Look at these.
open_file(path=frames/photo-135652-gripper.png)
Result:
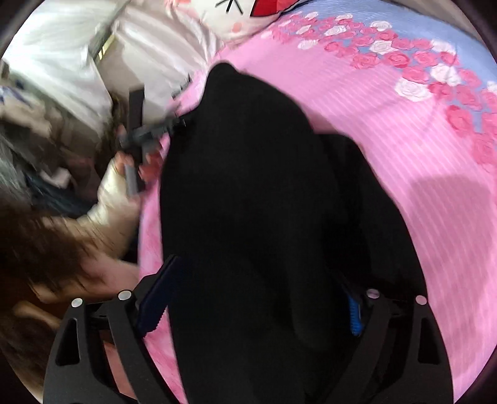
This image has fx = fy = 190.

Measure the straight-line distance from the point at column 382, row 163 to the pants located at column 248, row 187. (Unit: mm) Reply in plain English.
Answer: Measured in 3D, the distance from the point at column 382, row 163 to the pants located at column 248, row 187 is 109 millimetres.
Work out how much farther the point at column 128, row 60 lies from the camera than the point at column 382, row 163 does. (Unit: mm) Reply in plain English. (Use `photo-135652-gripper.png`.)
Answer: The distance from the camera to the point at column 128, row 60 exceeds that to the point at column 382, row 163 by 599 millimetres.
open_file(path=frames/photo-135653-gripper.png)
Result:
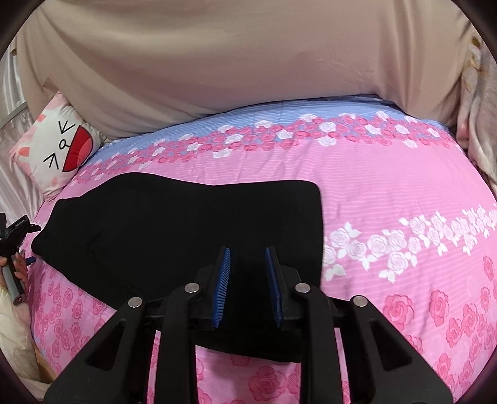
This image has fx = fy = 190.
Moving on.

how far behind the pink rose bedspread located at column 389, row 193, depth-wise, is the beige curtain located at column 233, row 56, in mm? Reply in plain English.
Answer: Behind the pink rose bedspread located at column 389, row 193, at a greater camera distance, sits the beige curtain located at column 233, row 56, by 101 millimetres.
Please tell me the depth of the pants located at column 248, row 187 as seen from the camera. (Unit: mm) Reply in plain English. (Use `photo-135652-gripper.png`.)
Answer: The range from the camera to the pants located at column 248, row 187 is 163 millimetres.
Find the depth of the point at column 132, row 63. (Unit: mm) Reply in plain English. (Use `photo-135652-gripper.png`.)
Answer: The camera is separated from the point at column 132, row 63 by 720 millimetres.
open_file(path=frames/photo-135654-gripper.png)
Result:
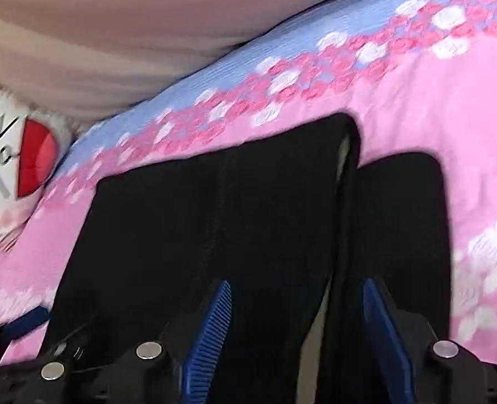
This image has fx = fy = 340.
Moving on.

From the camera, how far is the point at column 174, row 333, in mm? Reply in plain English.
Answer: Measured from the camera, the point at column 174, row 333 is 83 millimetres away.
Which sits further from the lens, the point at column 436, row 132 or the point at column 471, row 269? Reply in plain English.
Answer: Of the point at column 471, row 269 and the point at column 436, row 132, the more distant from the viewpoint is the point at column 436, row 132.
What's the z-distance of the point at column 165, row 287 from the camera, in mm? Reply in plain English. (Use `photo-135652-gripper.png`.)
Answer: From the lens, the point at column 165, row 287 is about 85 millimetres away.
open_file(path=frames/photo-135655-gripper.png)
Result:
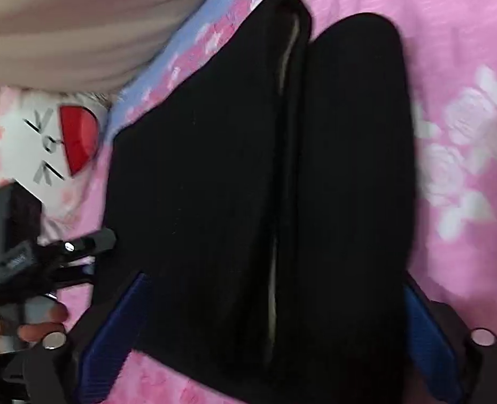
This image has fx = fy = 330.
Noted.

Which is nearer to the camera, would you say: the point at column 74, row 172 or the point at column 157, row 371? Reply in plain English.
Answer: Between the point at column 74, row 172 and the point at column 157, row 371, the one that comes first in depth is the point at column 157, row 371.
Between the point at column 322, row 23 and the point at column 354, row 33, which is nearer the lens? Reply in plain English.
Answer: Comparing the point at column 354, row 33 with the point at column 322, row 23, the nearer to the camera is the point at column 354, row 33.
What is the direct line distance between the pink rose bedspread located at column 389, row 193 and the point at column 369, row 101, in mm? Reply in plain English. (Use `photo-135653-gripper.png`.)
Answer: The 3D distance between the pink rose bedspread located at column 389, row 193 and the point at column 369, row 101 comes to 337 millimetres.
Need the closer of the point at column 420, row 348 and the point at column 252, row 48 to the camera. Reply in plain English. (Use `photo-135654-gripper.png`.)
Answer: When the point at column 420, row 348 and the point at column 252, row 48 are compared by distance to the camera, the closer is the point at column 420, row 348.
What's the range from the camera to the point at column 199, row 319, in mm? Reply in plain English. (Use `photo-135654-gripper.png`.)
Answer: Looking through the camera, the point at column 199, row 319 is about 89 millimetres away.
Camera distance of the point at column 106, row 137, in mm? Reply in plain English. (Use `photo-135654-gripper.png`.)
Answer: The distance from the camera to the point at column 106, row 137 is 649 millimetres.
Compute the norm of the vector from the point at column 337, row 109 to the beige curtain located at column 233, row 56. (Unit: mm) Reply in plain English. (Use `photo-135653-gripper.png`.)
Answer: The straight-line distance between the point at column 337, row 109 and the beige curtain located at column 233, row 56 is 262 millimetres.
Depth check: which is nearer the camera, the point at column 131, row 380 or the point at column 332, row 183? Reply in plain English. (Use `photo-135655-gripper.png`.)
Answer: Looking at the point at column 131, row 380 and the point at column 332, row 183, the camera sits closer to the point at column 332, row 183.
